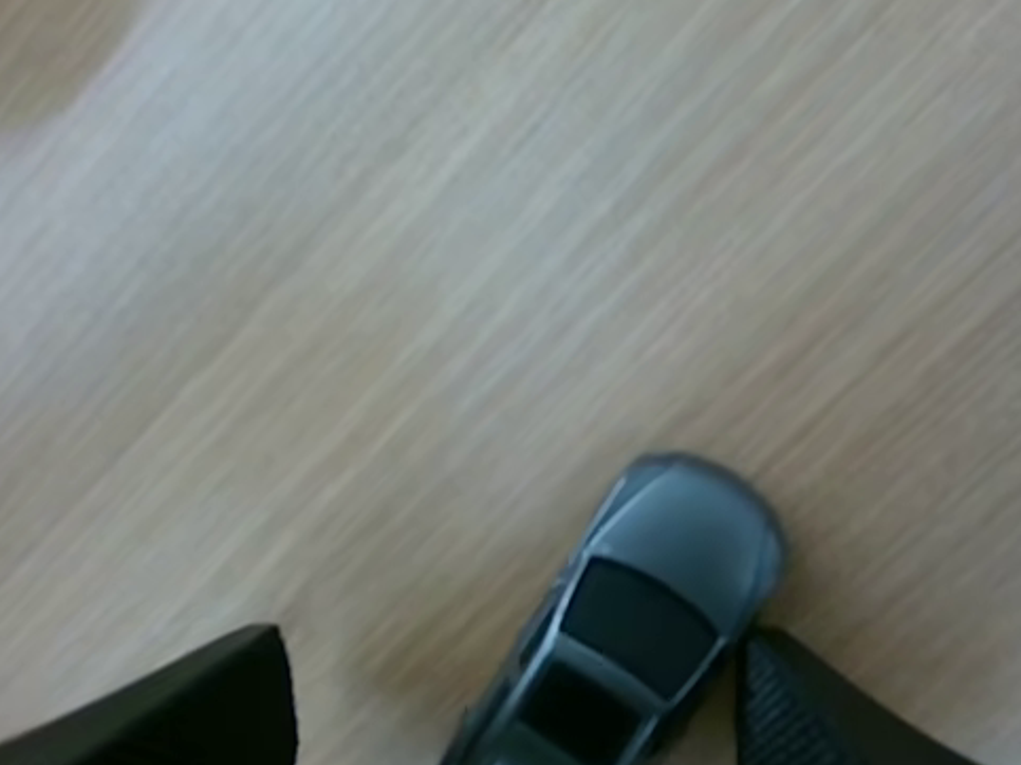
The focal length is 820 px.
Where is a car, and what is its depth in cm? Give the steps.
Location: (671, 575)
Edge pixels: (527, 625), (682, 725)
Apparent span = sqrt((682 - 527)^2 + (725 - 625)^2) = 184 px
Physical span: about 2.1 cm
Distance = focal length * physical span / apparent span = 820 * 2.1 / 184 = 9.4 cm
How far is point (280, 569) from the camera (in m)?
0.121
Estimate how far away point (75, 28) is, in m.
0.125
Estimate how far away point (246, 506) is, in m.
0.122
